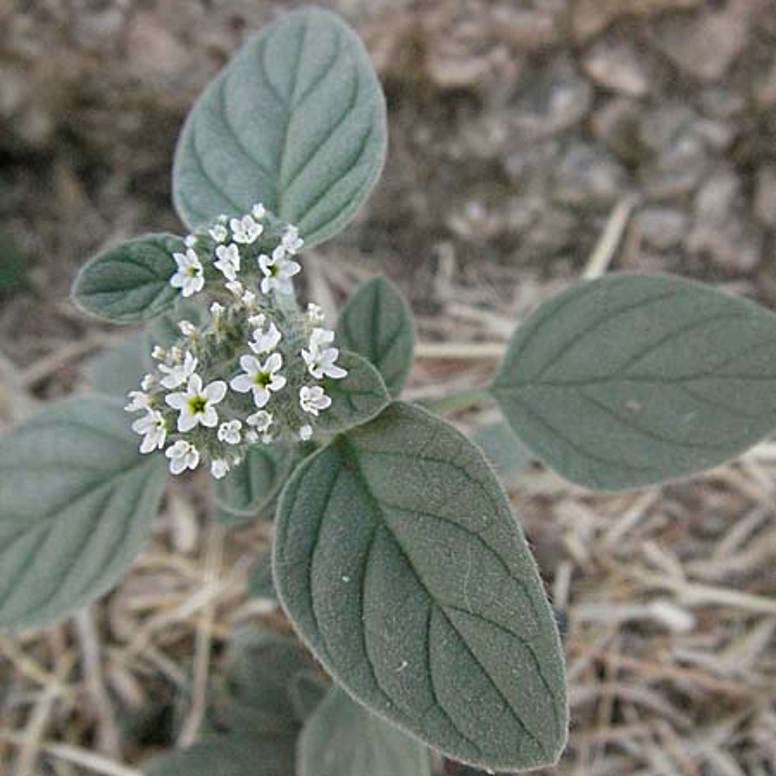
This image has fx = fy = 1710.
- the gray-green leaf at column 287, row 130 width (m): 0.021
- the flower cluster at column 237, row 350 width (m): 0.018
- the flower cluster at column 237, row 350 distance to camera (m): 0.169
